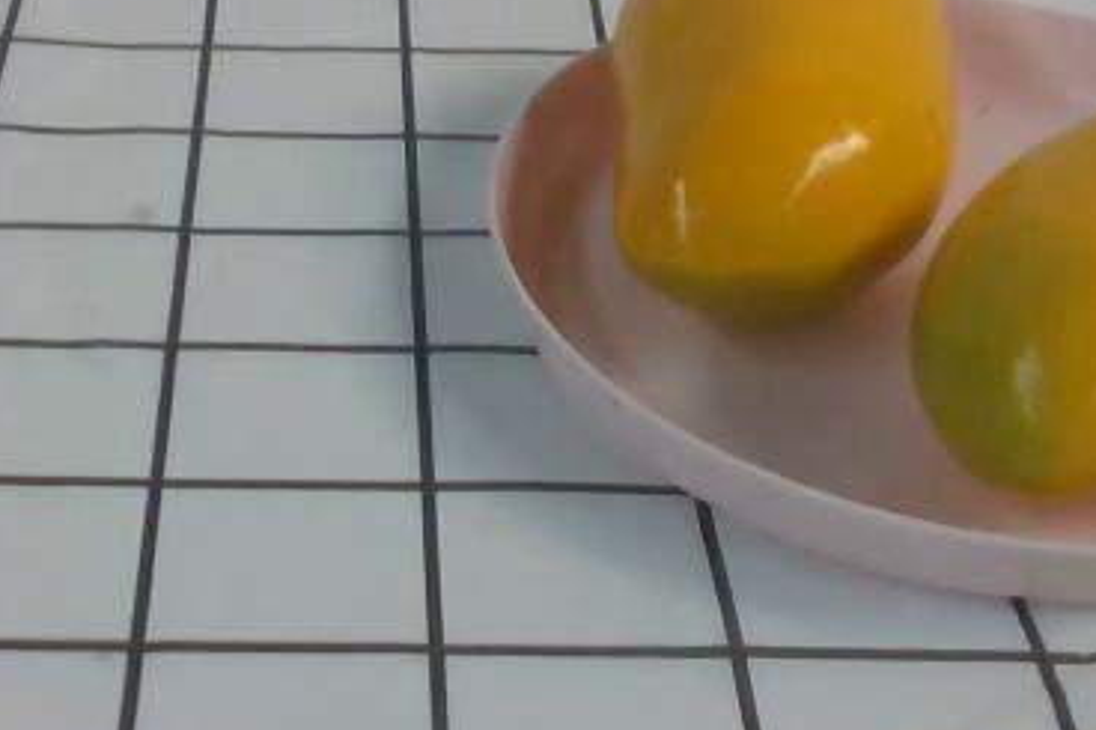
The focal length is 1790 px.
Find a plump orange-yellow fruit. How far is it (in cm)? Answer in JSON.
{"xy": [784, 75], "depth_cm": 30.6}
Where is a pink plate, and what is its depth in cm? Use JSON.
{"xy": [799, 430], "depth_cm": 31.7}
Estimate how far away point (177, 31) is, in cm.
43.2
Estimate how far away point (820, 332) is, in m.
0.34
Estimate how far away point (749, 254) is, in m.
0.31
